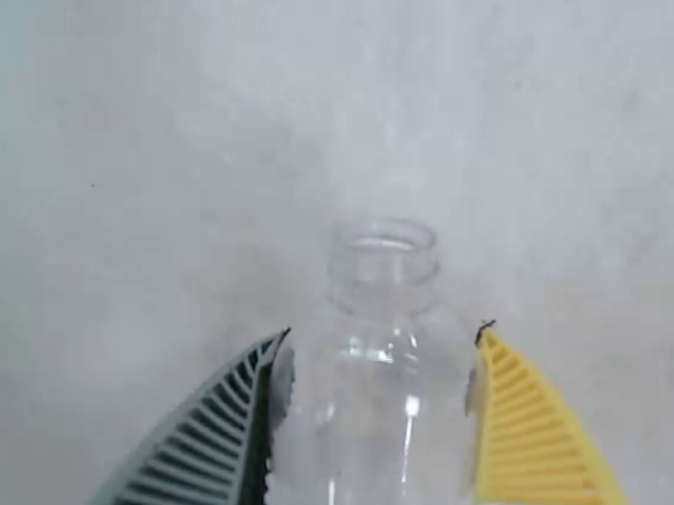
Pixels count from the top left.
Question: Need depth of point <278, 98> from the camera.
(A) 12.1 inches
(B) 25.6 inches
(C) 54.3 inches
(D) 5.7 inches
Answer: D

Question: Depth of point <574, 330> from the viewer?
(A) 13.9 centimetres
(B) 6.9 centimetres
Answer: A

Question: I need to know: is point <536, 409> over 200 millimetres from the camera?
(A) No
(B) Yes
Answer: A

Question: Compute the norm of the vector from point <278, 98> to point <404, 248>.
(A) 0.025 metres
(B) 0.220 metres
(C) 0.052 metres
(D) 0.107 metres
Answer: C

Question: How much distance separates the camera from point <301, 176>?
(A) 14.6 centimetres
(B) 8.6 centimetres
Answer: A

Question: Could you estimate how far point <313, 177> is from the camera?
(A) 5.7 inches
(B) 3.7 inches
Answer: A

